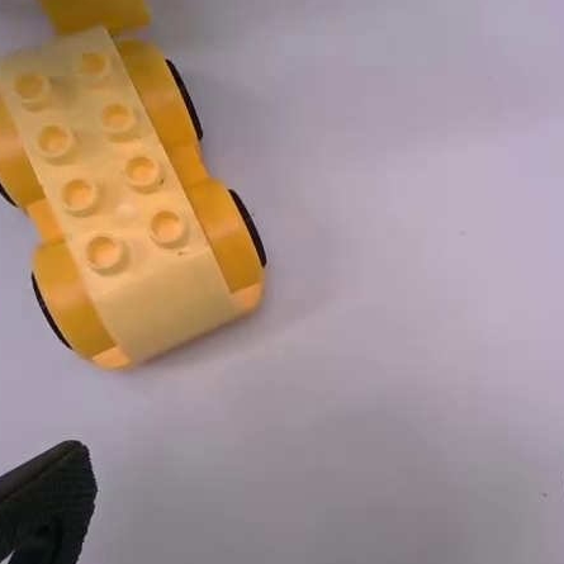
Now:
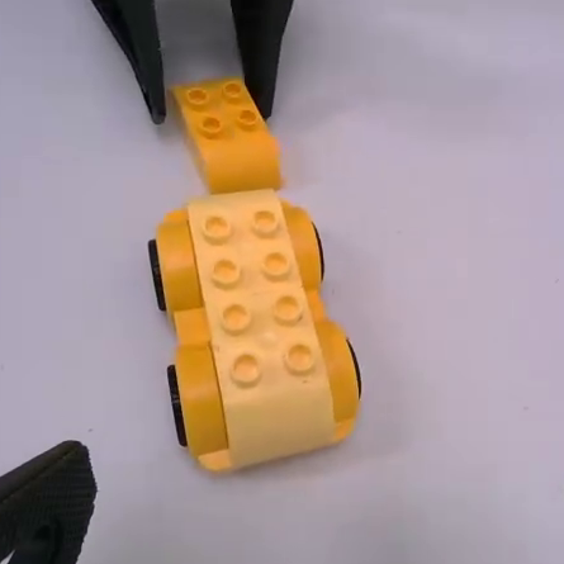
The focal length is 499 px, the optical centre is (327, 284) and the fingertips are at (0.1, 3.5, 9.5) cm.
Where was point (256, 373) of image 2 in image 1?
[118, 255]
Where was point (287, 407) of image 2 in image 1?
[167, 287]
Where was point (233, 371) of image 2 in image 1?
[90, 259]
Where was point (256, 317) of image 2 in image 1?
[104, 190]
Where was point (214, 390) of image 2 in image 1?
[81, 286]
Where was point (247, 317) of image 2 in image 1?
[93, 192]
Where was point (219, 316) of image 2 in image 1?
[60, 197]
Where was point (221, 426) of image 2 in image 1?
[100, 323]
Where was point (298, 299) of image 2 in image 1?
[154, 158]
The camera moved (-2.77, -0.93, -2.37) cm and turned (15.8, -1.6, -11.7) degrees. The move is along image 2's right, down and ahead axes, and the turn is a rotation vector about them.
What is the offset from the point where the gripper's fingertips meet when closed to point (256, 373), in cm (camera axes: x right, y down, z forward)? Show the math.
Match in image 1: (118, 255)
Lens distortion: small
With the camera's turn undone = (118, 255) rotated by (-15.8, 1.6, 11.7) degrees = (128, 352)
Parallax in x = 128 - 256 = -128 px
Pixels from centre = 128 - 327 = -199 px
Depth = (focal length * move right - pixels from centre * move ahead) / parallax = (499 * (-2.77) - (-199) * (-2.37)) / (-128) = (-1382.23 - 471.63) / (-128) = -1853.86 / (-128) = 14.5 cm
Right of the camera = (x - centre x) * depth / focal length = (256 - 327) * 14.5 / 499 = -2.1 cm
Down from the camera = (y - centre y) * depth / focal length = (373 - 284) * 14.5 / 499 = 2.6 cm
From the fingertips = (right, down, depth) - fingertips = (-2.1, 2.6, 14.5) - (0.1, 3.5, 9.5) = (-2.2, -0.9, 5.0) cm
Between the fingers? no
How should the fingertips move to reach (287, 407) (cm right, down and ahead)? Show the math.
Match in image 1: (167, 287)
Lens distortion: small
With the camera's turn undone = (167, 287) rotated by (-15.8, 1.6, 11.7) degrees = (166, 394)
Parallax in x = 166 - 287 = -121 px
Pixels from centre = 166 - 327 = -161 px
Depth = (focal length * move right - pixels from centre * move ahead) / parallax = (499 * (-2.77) - (-161) * (-2.37)) / (-121) = (-1382.23 - 381.57) / (-121) = -1763.8 / (-121) = 14.6 cm
Right of the camera = (x - centre x) * depth / focal length = (287 - 327) * 14.6 / 499 = -1.2 cm
Down from the camera = (y - centre y) * depth / focal length = (407 - 284) * 14.6 / 499 = 3.6 cm
From the fingertips = (right, down, depth) - fingertips = (-1.2, 3.6, 14.6) - (0.1, 3.5, 9.5) = (-1.3, 0.1, 5.1) cm
Between the fingers? no
